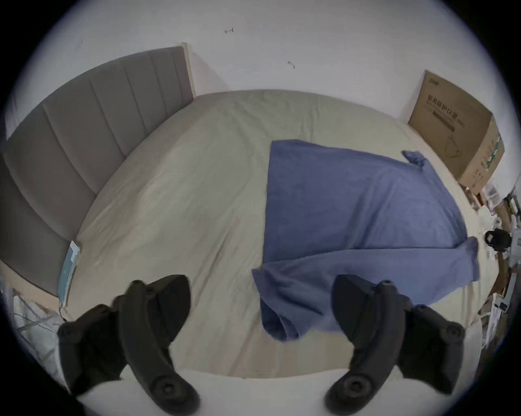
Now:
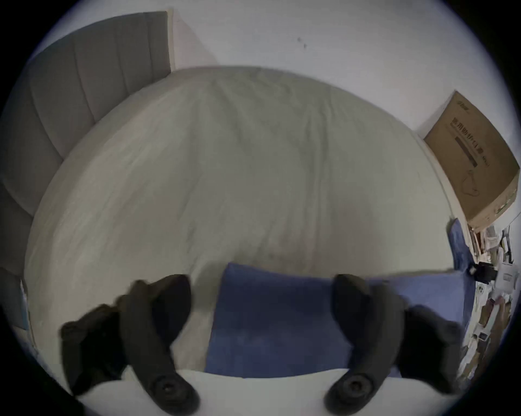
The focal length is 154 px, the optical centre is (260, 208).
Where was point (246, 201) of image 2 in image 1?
[276, 151]
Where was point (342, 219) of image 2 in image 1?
[320, 156]
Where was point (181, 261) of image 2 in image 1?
[254, 169]
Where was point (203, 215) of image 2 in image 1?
[259, 156]
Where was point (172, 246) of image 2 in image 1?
[248, 166]
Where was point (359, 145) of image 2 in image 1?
[333, 129]
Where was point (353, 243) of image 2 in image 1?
[327, 163]
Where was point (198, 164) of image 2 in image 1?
[250, 142]
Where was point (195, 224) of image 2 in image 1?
[256, 159]
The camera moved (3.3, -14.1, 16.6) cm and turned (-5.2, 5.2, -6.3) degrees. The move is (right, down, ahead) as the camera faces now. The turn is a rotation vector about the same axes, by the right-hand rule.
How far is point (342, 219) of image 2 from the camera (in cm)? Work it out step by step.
Same point in image 1: (320, 156)
Lens distortion: too large to triangulate
Estimated depth ≈ 14.3 cm
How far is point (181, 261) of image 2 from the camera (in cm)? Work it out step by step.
Same point in image 1: (254, 169)
Lens distortion: too large to triangulate
Estimated depth ≈ 10.5 cm
